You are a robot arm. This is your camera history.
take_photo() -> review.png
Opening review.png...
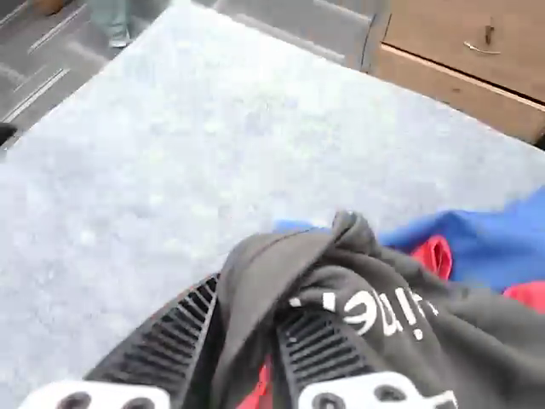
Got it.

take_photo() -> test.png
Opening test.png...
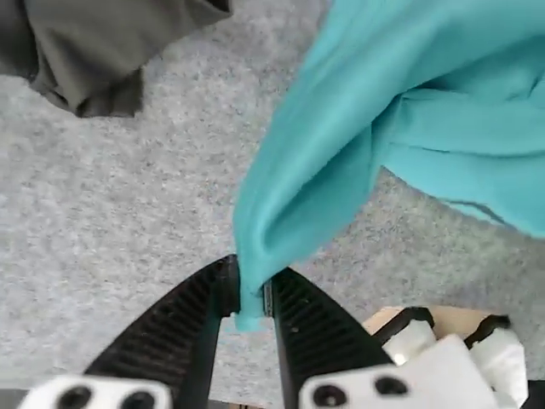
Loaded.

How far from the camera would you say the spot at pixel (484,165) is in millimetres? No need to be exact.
166

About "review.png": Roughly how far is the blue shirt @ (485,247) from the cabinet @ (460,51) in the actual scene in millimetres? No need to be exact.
884

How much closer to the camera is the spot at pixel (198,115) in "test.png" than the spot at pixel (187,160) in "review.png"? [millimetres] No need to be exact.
189

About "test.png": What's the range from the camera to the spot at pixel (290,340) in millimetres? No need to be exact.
93

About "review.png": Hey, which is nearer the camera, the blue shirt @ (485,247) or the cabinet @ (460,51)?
blue shirt

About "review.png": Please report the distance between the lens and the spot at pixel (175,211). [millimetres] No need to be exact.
346

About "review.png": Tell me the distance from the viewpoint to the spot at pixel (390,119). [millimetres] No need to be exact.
377

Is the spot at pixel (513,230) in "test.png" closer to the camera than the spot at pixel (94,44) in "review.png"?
Yes.

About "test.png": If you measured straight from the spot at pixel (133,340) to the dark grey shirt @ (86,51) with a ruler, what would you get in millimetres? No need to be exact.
118

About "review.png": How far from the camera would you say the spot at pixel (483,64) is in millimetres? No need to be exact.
976

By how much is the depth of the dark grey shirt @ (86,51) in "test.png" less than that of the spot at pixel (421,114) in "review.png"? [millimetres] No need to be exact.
225

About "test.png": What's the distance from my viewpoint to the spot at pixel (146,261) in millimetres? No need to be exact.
212

